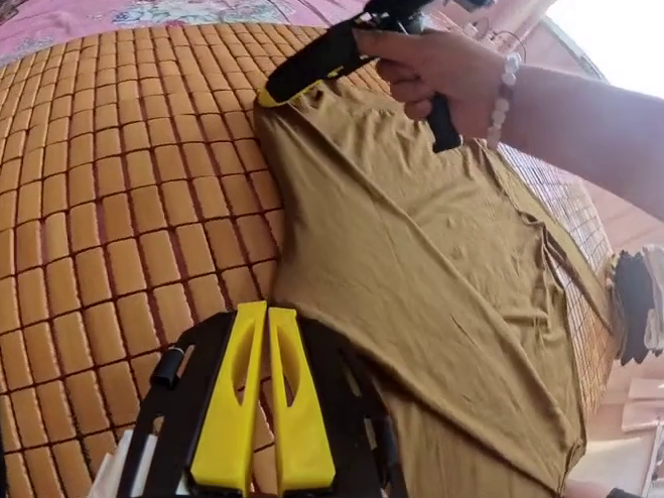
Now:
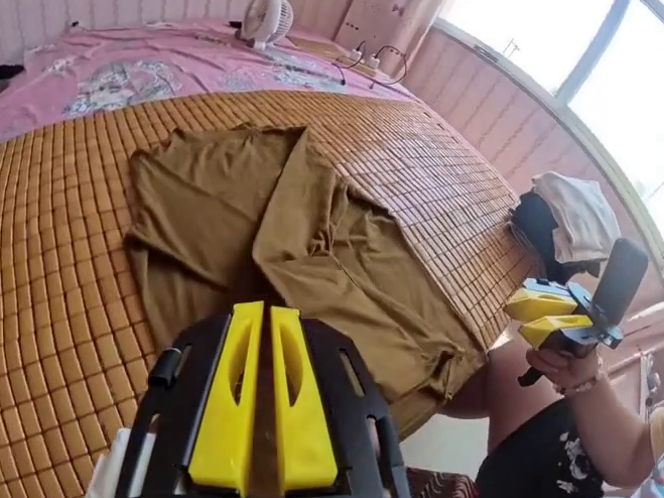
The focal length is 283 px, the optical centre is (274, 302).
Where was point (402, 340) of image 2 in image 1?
[547, 446]
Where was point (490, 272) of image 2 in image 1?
[597, 346]
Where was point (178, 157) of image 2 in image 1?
[331, 128]
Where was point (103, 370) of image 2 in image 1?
out of view
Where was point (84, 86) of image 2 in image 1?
out of view
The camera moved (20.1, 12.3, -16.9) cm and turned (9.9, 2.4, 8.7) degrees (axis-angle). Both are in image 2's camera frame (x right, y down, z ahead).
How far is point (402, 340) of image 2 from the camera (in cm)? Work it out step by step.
Match in image 1: (547, 446)
Lens distortion: too large to triangulate
Depth ≈ 39.8 cm
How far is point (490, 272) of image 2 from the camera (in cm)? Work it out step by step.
Match in image 1: (597, 346)
Lens distortion: too large to triangulate
Depth ≈ 54.9 cm
